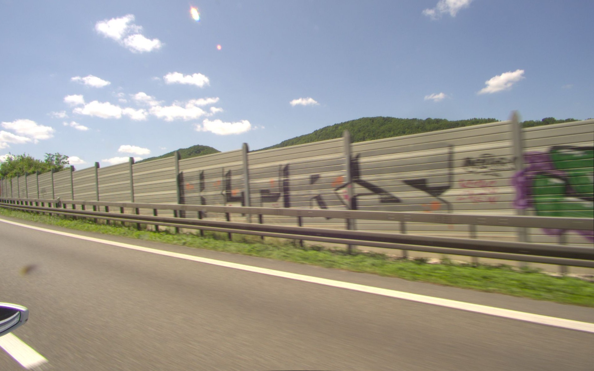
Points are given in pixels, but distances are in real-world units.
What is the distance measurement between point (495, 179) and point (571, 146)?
1466 mm

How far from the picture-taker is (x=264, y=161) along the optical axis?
34.6 ft

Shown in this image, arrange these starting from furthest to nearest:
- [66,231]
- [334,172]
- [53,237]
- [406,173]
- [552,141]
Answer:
[66,231] > [53,237] > [334,172] > [406,173] > [552,141]

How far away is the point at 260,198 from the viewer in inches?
422

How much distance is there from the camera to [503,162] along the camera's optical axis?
6853 millimetres

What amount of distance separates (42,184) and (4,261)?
885 inches

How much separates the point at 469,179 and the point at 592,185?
7.07 feet

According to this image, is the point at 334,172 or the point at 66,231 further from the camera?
the point at 66,231

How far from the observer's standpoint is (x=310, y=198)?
963 cm

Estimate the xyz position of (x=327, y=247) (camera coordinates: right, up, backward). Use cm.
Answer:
(92, -165, -927)

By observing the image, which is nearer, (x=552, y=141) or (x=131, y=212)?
(x=552, y=141)

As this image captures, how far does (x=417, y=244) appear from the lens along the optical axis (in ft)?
19.9

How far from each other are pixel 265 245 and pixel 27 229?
11860 millimetres

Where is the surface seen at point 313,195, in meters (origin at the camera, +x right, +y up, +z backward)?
(0.52, -0.12, -9.52)

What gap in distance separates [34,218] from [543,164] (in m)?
23.4

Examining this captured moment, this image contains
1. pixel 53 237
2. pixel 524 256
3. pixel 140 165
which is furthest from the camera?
pixel 140 165

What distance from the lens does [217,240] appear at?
30.6 feet

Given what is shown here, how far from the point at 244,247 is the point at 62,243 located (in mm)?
6005

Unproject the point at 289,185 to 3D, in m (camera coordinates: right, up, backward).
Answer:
(-0.27, 0.18, -9.98)

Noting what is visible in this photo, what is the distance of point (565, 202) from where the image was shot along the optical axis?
6.31 m

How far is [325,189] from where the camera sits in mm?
9295

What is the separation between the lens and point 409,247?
6.07 metres

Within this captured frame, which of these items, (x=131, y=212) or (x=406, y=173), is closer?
(x=406, y=173)
